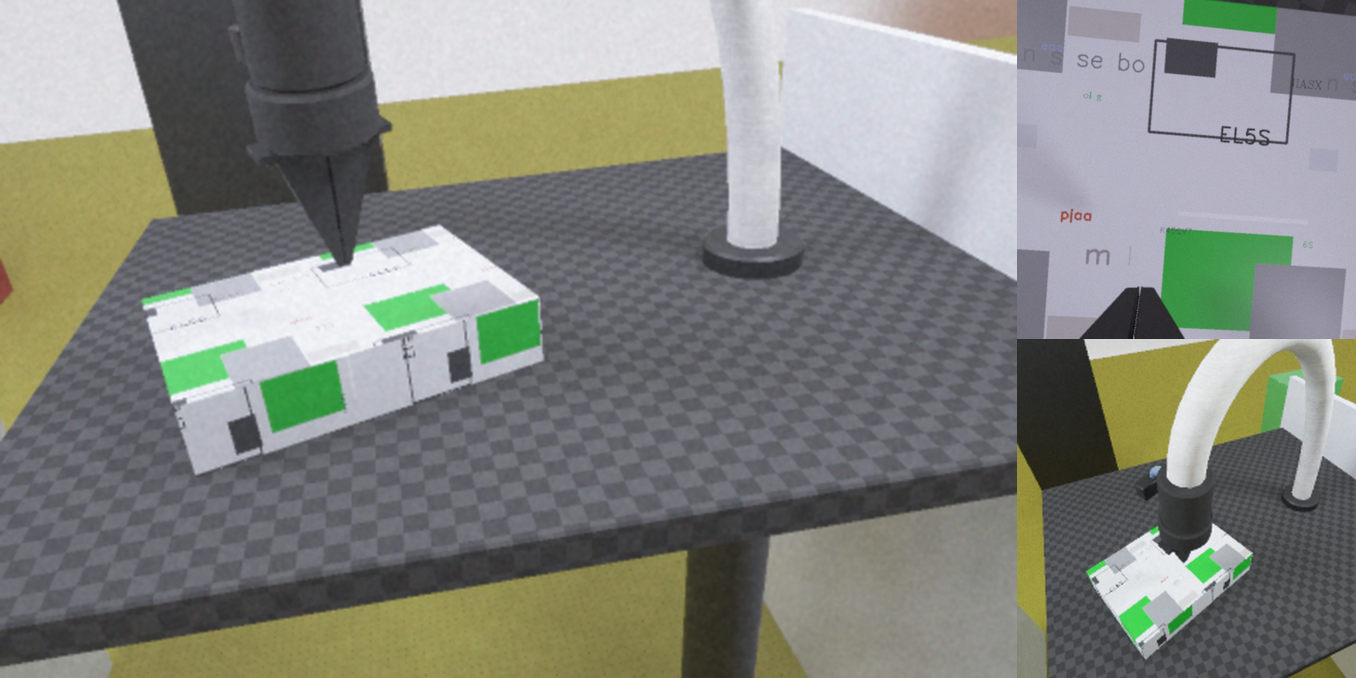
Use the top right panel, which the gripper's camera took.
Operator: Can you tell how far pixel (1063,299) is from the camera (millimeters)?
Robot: 168 mm
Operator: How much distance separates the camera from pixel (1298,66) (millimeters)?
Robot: 178 mm
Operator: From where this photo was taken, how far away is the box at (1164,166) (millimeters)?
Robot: 172 mm
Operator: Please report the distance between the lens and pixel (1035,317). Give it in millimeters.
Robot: 167 mm
